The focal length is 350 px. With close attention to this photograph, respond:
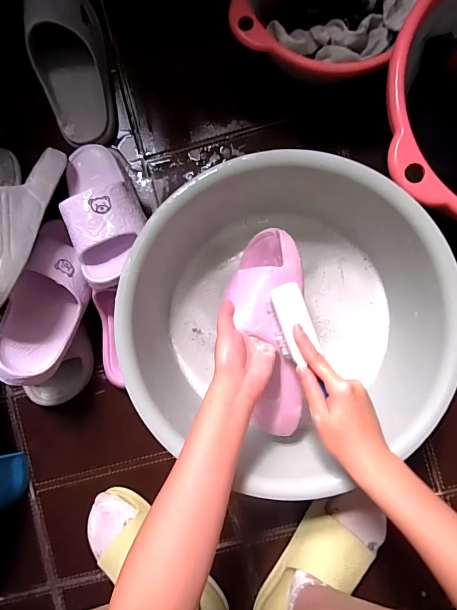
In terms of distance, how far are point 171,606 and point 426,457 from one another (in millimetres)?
424

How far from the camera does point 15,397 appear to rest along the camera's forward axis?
57.0 centimetres

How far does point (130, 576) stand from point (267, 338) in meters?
0.258

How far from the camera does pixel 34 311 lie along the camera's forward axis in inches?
18.00

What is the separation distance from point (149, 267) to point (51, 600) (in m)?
0.543

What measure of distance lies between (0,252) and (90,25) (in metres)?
0.396

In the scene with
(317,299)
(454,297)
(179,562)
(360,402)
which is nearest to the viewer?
(179,562)

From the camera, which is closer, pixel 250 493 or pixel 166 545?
pixel 166 545

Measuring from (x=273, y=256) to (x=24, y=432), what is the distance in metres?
0.485

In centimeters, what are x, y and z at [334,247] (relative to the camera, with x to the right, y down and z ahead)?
(15.4, -8.3, 51.8)

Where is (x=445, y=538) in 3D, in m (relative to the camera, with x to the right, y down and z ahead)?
(0.187, 0.201, 0.306)

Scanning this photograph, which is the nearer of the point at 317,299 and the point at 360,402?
the point at 360,402

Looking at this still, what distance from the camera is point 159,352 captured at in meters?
0.514

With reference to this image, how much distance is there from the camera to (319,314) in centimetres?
51.8

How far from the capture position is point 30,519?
563mm

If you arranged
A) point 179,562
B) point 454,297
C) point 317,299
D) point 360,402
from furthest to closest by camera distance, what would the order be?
point 317,299
point 454,297
point 360,402
point 179,562

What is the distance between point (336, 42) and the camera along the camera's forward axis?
0.468 meters

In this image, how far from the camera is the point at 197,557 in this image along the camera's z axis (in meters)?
0.314

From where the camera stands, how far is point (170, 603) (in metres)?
0.289

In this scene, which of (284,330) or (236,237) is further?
(236,237)

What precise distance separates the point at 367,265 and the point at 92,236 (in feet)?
1.249

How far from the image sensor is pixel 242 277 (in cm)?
43.1

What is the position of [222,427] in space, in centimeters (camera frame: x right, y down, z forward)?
(-0.6, 12.4, 35.6)
